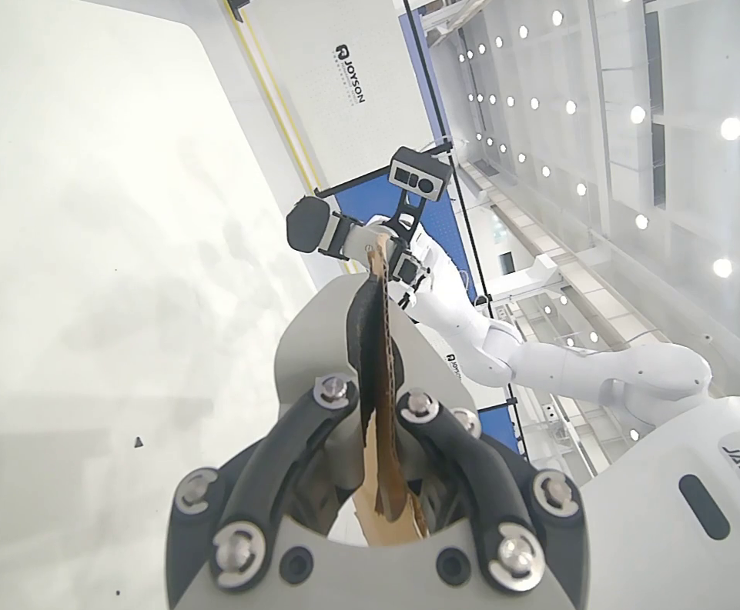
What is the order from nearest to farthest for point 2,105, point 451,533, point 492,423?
point 451,533
point 2,105
point 492,423

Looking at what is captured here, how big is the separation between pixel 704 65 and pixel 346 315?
531.9cm

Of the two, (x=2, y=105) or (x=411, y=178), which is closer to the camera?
(x=2, y=105)

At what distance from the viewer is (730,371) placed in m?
4.093

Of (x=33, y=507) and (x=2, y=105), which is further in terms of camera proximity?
(x=2, y=105)

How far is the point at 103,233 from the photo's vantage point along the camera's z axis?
300 millimetres

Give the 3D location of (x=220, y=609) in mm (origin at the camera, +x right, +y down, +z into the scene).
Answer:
(-22, 45, 52)

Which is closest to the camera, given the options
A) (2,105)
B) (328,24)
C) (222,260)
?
(2,105)

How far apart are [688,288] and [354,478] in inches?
238.55

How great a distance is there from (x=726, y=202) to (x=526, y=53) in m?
4.068

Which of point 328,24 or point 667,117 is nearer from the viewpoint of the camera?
point 328,24

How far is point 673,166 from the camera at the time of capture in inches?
164.41

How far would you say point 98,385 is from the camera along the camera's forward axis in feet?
0.849

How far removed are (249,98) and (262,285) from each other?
7.672 ft

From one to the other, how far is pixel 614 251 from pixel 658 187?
1.222 meters

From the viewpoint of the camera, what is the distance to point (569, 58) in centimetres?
513.2

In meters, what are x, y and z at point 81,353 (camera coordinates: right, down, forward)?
(-0.201, 0.034, 0.253)

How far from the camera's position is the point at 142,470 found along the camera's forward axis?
272 millimetres

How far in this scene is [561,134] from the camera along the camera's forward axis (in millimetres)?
5887

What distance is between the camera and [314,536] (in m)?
0.063

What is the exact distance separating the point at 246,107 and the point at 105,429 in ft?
8.149

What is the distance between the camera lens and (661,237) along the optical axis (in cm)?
469.5

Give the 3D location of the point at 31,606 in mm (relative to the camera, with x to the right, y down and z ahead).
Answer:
(-176, 157, 173)
